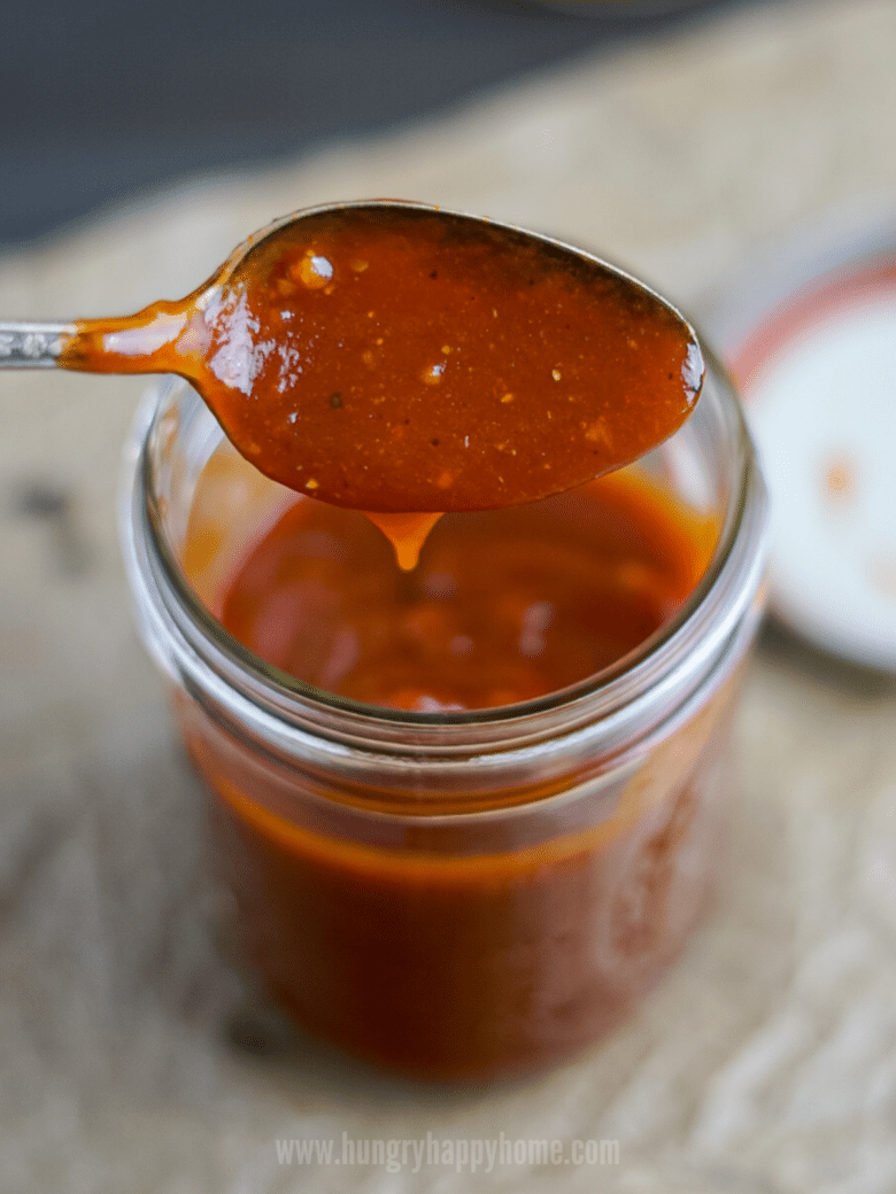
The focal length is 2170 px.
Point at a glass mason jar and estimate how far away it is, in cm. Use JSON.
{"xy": [450, 805], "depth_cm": 24.2}
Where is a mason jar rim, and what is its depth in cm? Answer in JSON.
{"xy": [441, 733], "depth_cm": 23.2}
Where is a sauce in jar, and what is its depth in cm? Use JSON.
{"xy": [496, 885], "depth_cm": 25.3}
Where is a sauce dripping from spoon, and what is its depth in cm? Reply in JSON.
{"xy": [416, 363], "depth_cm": 23.2}
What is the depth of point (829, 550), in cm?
33.8
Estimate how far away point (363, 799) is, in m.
0.245
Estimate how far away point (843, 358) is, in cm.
36.0
